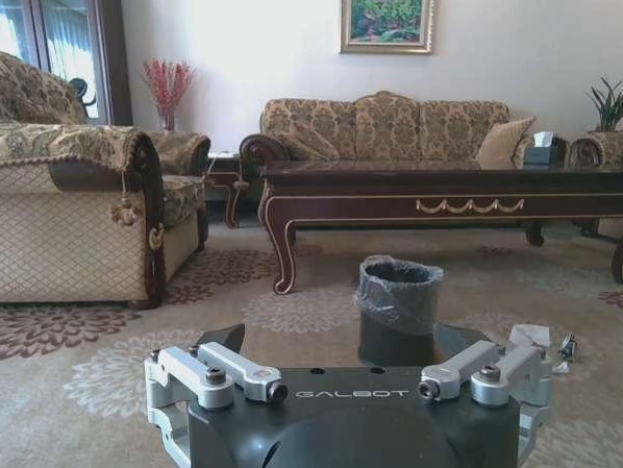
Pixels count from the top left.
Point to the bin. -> 399,306
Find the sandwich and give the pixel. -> Not in frame.
